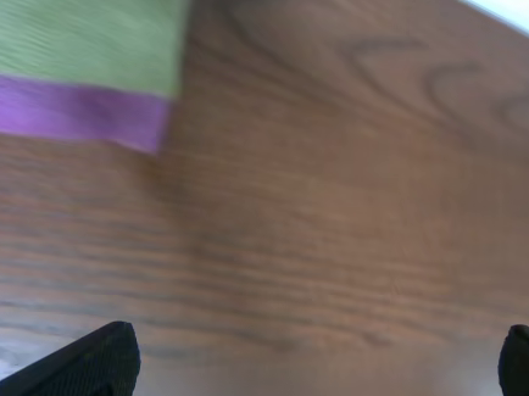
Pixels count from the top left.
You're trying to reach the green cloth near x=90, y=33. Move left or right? left
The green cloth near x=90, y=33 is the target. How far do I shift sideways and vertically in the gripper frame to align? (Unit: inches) 3.4 inches to the left and 2.5 inches up
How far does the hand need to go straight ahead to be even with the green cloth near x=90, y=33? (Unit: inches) around 3.7 inches
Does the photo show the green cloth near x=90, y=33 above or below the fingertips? above
